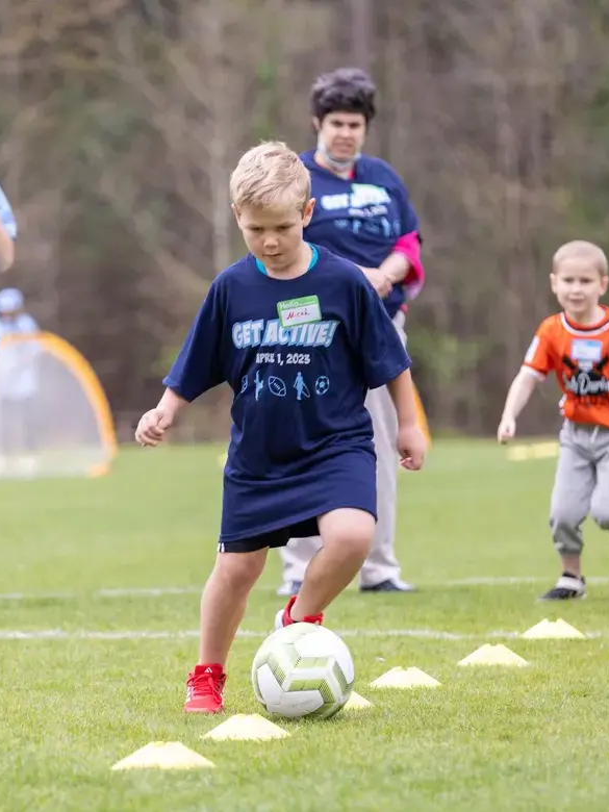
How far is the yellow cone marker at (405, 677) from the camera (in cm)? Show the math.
Edge pixels: (370, 683), (440, 683)
True span across the line of sight ≈ 21.3 cm
Span in pixels = 440 - 370 = 70 px
Focal length ≈ 3540 px
Distance from the camera = focal length × true span / span in pixels = 3540 × 21.3 / 70 = 1077.2 cm
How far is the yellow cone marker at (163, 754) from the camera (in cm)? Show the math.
Edge pixels: (112, 767), (215, 765)
True span across the line of sight ≈ 23.9 cm
Span in pixels = √((215 - 112)² + (767 - 765)²) = 103 px
Distance from the camera = focal length × true span / span in pixels = 3540 × 23.9 / 103 = 821.4 cm
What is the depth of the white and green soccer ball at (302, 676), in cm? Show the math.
Edge pixels: (251, 671), (354, 671)
True span across the line of sight ≈ 27.7 cm
Span in pixels = 354 - 251 = 103 px
Distance from the camera = focal length × true span / span in pixels = 3540 × 27.7 / 103 = 952.0 cm
